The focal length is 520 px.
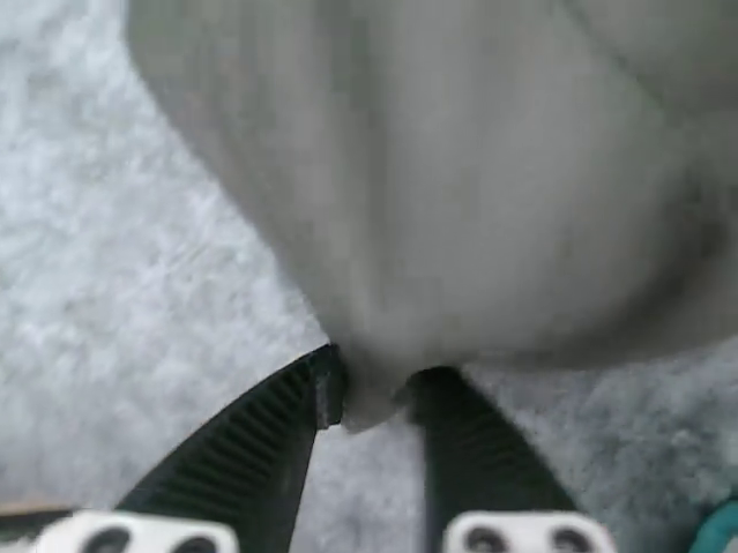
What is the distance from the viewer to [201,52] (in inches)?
3.75

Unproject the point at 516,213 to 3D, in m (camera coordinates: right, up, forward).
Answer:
(0.030, 0.013, 0.107)

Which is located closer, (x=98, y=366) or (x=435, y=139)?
(x=435, y=139)

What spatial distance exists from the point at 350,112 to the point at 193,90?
1.16 inches

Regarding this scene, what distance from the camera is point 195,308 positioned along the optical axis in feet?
0.40

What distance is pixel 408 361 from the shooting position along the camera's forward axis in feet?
0.39

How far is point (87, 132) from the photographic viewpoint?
105 mm

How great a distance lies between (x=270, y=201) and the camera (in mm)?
107

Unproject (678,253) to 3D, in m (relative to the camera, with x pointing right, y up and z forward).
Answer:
(0.065, 0.005, 0.109)

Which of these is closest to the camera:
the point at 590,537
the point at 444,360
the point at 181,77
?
the point at 590,537

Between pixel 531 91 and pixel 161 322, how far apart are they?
9.4 centimetres

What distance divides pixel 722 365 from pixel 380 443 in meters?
0.09

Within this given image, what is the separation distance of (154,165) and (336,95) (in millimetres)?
40

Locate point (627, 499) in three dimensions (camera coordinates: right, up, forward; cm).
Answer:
(7.2, -6.2, 14.4)

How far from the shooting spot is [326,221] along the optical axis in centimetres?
10.8

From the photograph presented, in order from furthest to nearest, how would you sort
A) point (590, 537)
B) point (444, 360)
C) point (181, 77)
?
1. point (444, 360)
2. point (181, 77)
3. point (590, 537)

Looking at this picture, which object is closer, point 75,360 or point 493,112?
point 493,112

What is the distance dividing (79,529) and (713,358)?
135mm

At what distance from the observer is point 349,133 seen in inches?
3.98

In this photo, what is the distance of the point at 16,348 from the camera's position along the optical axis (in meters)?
0.13

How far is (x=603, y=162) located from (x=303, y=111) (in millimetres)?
60

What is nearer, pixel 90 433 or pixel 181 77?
pixel 181 77

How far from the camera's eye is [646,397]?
5.12 inches
